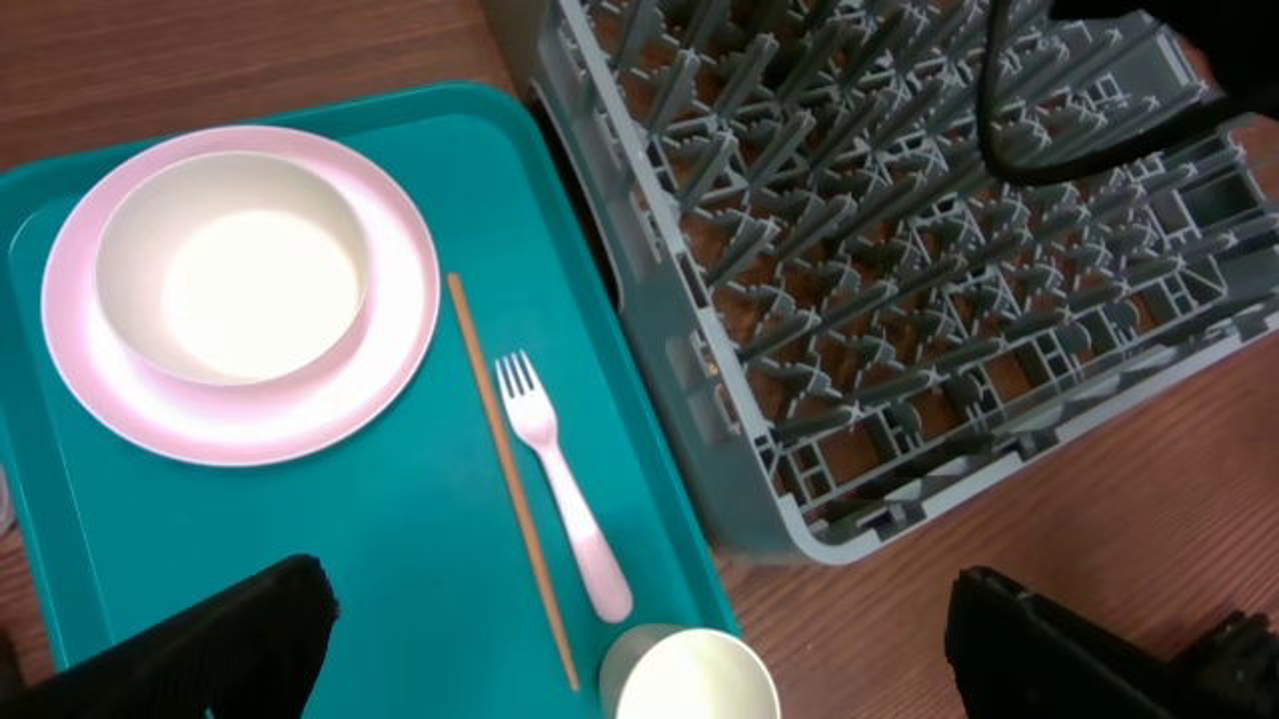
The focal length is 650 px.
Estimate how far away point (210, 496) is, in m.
0.327
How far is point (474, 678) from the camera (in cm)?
33.8
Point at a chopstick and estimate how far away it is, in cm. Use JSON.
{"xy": [454, 280], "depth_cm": 37.8}
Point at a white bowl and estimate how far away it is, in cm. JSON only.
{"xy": [232, 252], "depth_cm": 35.1}
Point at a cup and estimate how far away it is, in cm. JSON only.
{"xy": [682, 672], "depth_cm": 28.5}
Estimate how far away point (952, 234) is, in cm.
45.4
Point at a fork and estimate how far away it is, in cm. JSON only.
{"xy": [530, 412], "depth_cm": 37.0}
